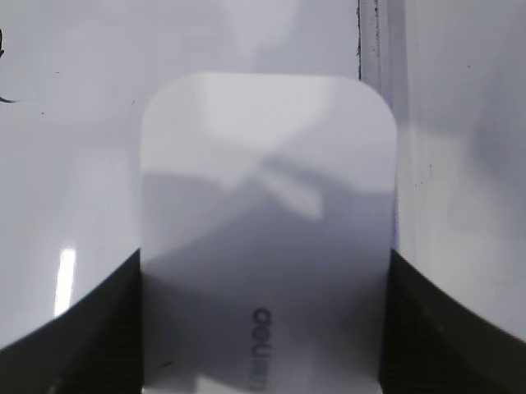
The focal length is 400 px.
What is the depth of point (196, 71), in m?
0.27
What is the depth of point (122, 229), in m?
0.26
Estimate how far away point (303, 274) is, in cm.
9.7
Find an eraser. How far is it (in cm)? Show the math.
Location: (267, 189)
Endpoints: (144, 233), (389, 233)
Size in pixels = 389 − 144 = 245 px
Actual size ≈ 5.9 cm
Depth = focal length × actual size / size in pixels = 400 × 5.9 / 245 = 9.6 cm
